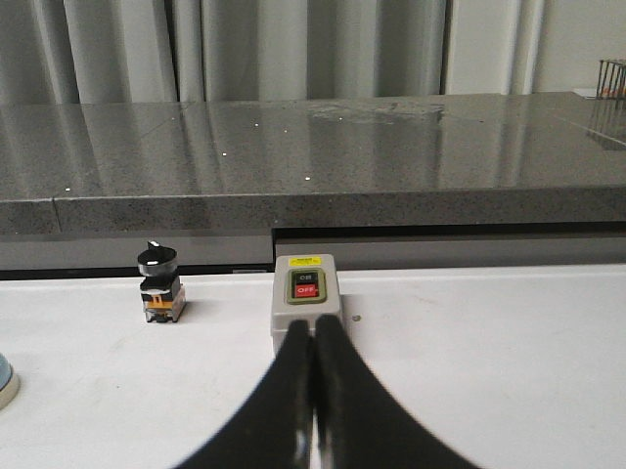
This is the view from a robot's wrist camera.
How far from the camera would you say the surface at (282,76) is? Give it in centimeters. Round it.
Approximately 107 cm.
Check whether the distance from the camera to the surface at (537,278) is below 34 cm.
no
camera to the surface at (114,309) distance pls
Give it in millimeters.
Looks like 478 mm.
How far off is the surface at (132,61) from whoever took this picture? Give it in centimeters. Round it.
The depth is 102 cm.
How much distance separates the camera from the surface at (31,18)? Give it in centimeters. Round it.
Around 100 cm.
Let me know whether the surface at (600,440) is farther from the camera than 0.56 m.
no
